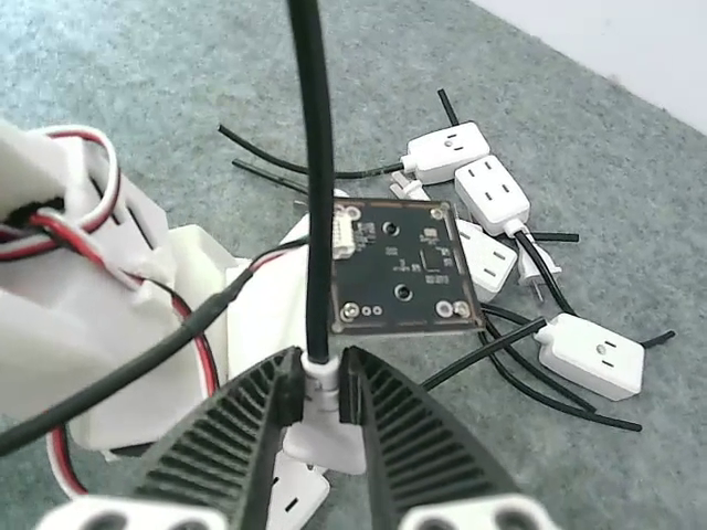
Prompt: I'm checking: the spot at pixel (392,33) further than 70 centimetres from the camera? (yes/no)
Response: No

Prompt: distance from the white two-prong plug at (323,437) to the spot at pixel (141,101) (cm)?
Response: 28.7 centimetres

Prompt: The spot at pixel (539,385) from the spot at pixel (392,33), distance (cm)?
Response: 28.7 centimetres

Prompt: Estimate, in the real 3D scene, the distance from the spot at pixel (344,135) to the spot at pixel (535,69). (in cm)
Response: 17.1 centimetres

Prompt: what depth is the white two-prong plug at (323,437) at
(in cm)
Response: 13.1 centimetres

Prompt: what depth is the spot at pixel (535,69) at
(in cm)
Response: 39.3 centimetres

